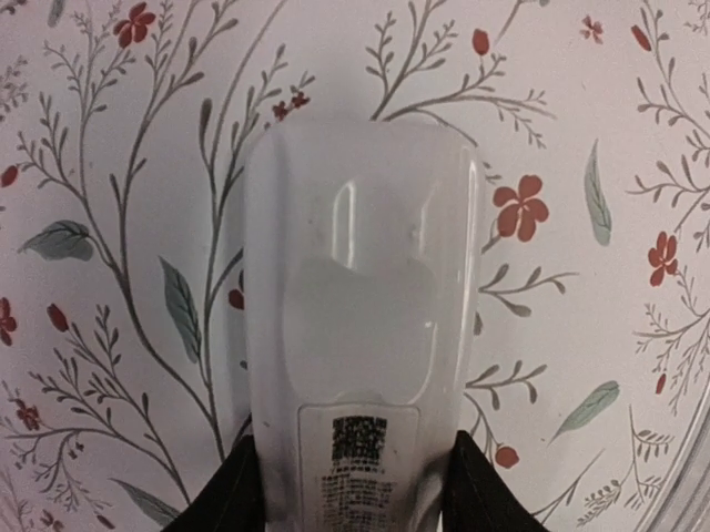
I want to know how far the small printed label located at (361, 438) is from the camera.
7.3 cm

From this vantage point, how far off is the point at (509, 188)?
9.4 cm

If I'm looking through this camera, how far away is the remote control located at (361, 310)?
7.1 cm

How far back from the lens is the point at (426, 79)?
9.0 cm

